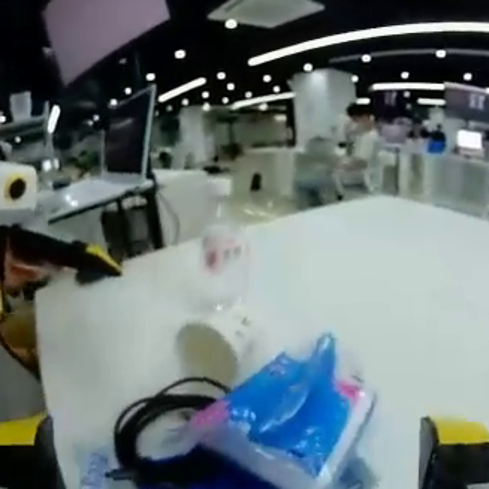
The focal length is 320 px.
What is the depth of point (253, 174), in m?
4.86
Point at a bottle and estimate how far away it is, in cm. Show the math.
Location: (225, 259)
Opposite edges: (202, 243), (245, 243)
Apparent span = 245 - 202 = 43 px
Physical span ≈ 5.5 cm
Distance from the camera = focal length · physical span / apparent span = 320 · 5.5 / 43 = 40.9 cm
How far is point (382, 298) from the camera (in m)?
0.43
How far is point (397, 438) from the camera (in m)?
0.22
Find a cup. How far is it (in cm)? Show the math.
Location: (216, 343)
Opposite edges: (181, 328), (250, 349)
Apparent span = √((250 - 181)² + (349 - 328)²) = 72 px
Physical span ≈ 6.8 cm
Distance from the camera = focal length · physical span / apparent span = 320 · 6.8 / 72 = 30.2 cm
